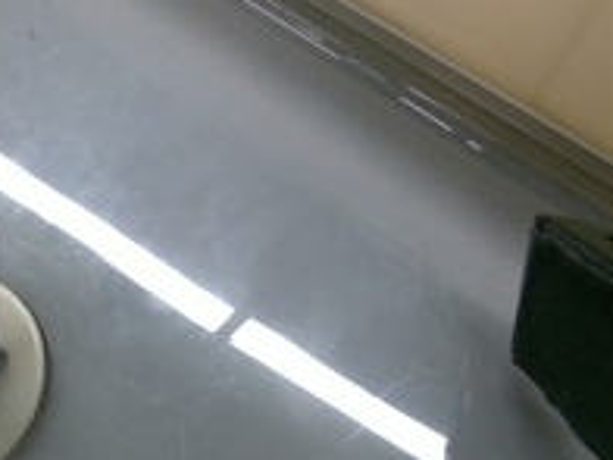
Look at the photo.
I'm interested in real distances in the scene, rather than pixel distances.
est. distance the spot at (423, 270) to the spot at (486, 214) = 1.6 centimetres
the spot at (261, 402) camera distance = 10.6 centimetres
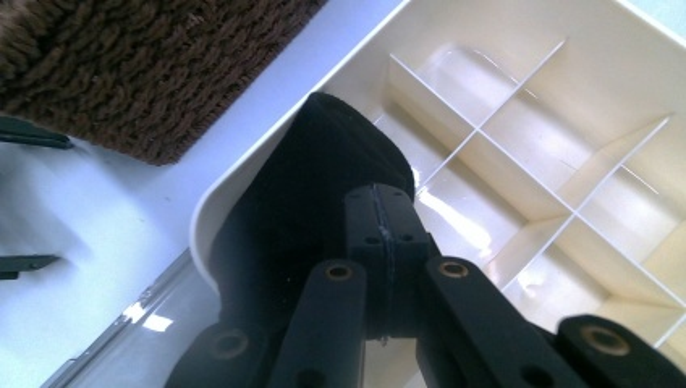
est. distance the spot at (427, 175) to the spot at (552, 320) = 10.5 centimetres
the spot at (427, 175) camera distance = 21.1 centimetres
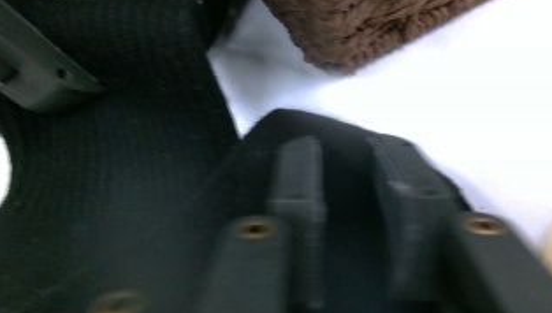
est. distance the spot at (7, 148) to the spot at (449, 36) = 13.9 centimetres
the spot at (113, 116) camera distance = 10.0 centimetres
